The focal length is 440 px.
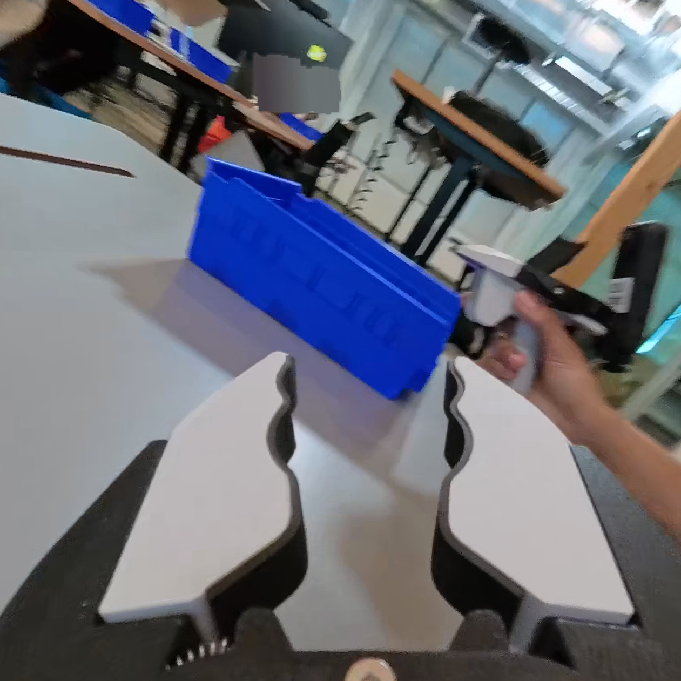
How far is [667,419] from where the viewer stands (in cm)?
388.4

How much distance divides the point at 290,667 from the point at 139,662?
0.067 ft

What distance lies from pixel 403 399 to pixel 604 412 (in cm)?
19.7

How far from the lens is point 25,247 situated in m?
0.35

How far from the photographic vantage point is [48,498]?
0.19m

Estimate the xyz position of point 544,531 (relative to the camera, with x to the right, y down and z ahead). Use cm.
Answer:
(3.5, 3.2, 6.7)

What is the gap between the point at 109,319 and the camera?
326 mm

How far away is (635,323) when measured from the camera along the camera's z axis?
1.174ft

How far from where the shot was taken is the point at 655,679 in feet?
0.15

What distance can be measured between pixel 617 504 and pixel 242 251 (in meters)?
0.43

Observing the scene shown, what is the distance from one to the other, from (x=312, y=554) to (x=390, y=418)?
0.20 m

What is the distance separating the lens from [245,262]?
461mm

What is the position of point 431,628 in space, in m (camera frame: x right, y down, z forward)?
(0.051, 0.161, 0.221)

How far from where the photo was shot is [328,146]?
11.497 feet

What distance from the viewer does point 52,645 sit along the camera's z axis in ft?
0.18

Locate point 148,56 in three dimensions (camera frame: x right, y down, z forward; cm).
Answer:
(-90.1, -133.8, 237.6)
